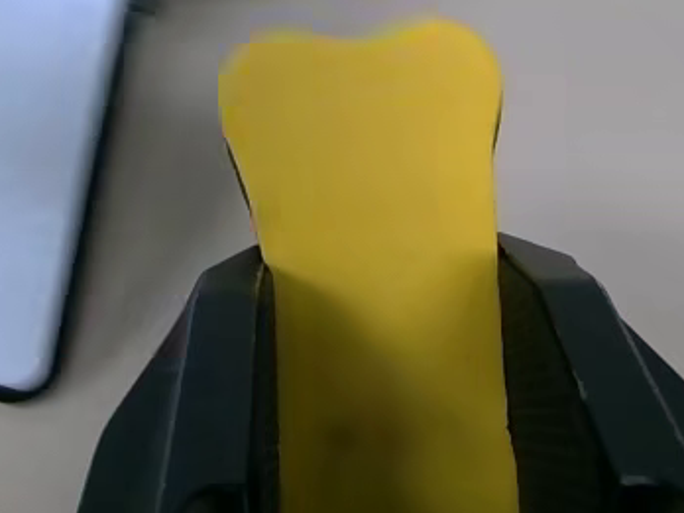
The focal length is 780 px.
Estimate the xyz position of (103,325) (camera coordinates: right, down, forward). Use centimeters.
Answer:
(-6.6, 1.9, 21.4)

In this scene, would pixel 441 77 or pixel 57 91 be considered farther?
pixel 57 91

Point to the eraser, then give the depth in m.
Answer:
(372,301), 0.091 m

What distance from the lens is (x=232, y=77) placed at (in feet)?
0.310

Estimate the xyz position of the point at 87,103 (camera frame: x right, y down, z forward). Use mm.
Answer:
(-63, -38, 188)

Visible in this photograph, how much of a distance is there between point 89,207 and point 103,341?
0.040 meters

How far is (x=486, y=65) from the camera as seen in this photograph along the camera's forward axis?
96mm

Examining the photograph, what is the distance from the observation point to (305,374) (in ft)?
0.295

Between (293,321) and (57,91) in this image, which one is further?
(57,91)

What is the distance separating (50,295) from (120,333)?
23 mm

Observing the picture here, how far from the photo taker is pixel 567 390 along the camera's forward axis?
0.071m

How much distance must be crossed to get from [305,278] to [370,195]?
1.3cm

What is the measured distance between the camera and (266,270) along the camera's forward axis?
90 millimetres

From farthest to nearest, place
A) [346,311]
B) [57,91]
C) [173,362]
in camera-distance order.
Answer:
[57,91], [346,311], [173,362]

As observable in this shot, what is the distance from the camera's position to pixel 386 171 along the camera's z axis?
9.3 centimetres

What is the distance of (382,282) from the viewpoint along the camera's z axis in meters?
0.091

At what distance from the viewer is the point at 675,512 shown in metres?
0.065

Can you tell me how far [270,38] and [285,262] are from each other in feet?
0.091
